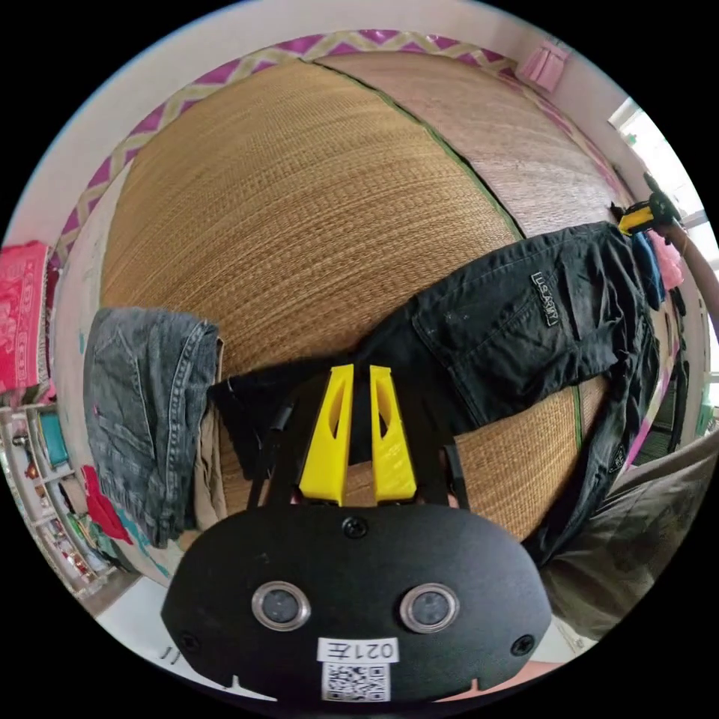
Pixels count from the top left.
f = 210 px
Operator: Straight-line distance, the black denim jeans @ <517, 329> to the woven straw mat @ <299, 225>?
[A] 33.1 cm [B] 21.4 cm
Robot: A
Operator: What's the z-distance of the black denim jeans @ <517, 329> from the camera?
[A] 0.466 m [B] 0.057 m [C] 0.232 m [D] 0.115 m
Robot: C
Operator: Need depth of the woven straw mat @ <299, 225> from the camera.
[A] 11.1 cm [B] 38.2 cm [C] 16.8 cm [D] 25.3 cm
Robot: D
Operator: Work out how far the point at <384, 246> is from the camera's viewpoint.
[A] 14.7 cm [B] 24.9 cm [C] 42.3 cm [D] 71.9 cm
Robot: B
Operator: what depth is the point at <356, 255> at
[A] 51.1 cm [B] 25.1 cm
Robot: B
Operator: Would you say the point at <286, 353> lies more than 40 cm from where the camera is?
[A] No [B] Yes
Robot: A
